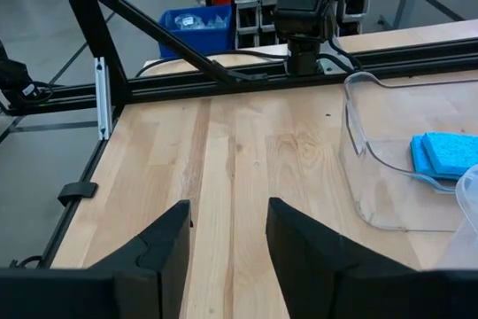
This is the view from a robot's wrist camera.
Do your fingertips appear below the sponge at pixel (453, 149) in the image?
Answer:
Yes.
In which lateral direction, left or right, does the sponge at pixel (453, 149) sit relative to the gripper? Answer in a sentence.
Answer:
Pretty sure it's right.
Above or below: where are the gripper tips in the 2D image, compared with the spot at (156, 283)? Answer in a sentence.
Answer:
In the 2D image, the gripper tips are above the spot at (156, 283).
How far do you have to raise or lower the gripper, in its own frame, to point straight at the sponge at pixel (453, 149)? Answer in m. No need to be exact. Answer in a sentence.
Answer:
Move 0.05 m down.
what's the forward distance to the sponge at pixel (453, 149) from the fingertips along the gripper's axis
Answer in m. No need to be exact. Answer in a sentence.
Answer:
That'd be 0.22 m.
